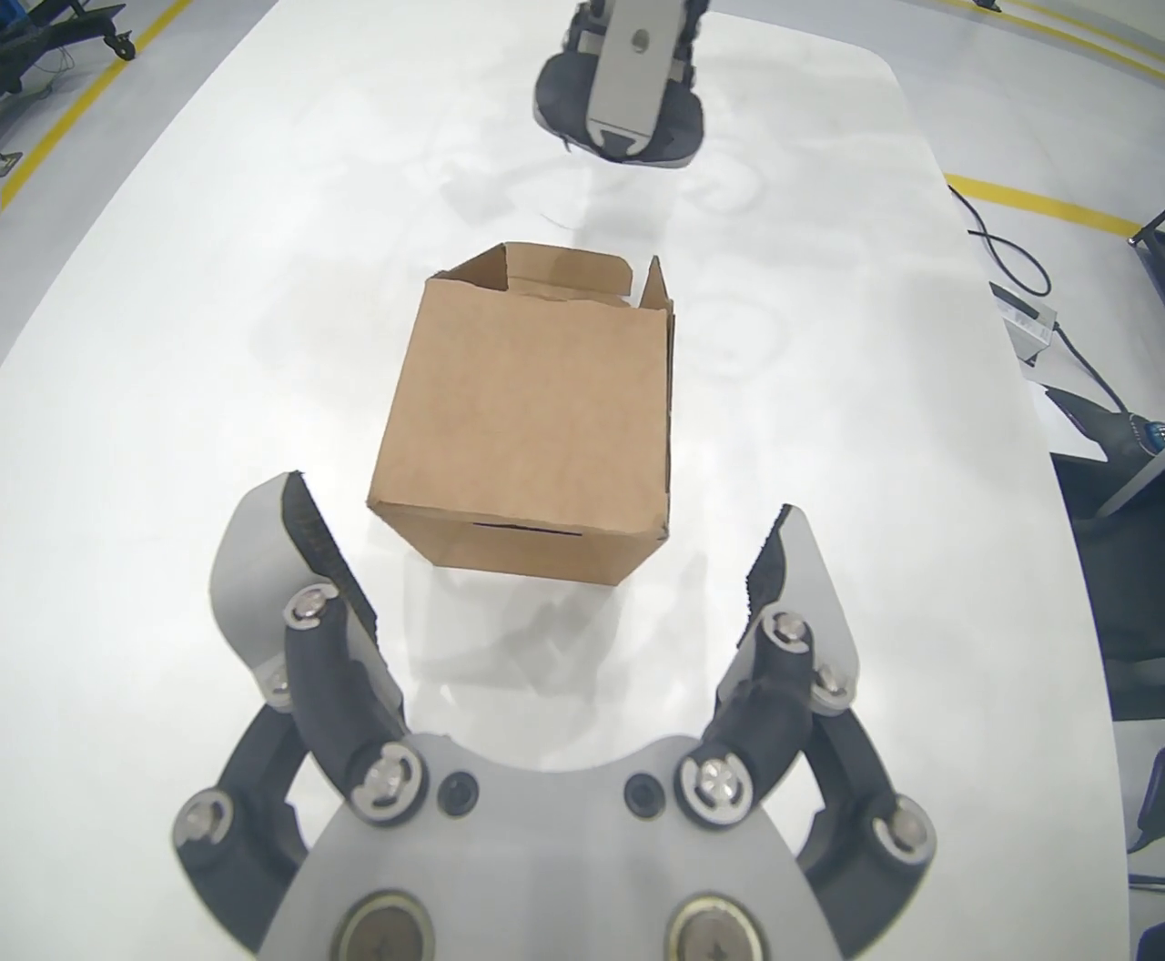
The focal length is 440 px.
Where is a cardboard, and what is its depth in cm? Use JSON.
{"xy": [528, 441], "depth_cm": 11.8}
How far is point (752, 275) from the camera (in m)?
0.26
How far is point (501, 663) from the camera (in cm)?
17.1
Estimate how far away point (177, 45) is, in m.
1.44
